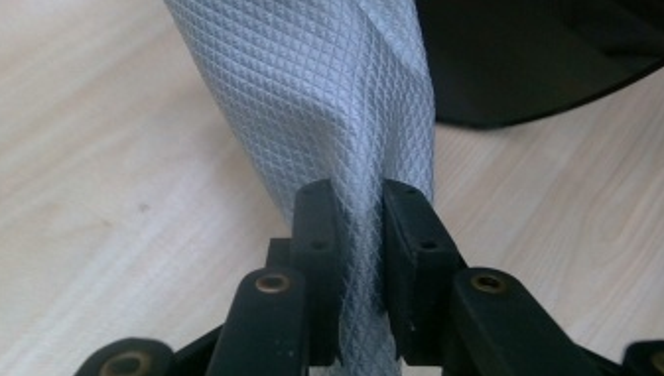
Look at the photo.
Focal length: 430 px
Checking the grey cloth at pixel (330, 101) against the spot at (229, 144), the farther from the camera turns out to be the spot at (229, 144).
The dark plate at pixel (564, 42) has a depth from the camera of 6 inches.
The camera's distance to the spot at (495, 225) comes out to 8 inches.
Measured from the camera, the spot at (440, 203) is 8 inches away.
The spot at (609, 247) sits 8 inches from the camera.
Between the spot at (121, 62) and the spot at (414, 302), the greater distance from the camera belongs to the spot at (121, 62).
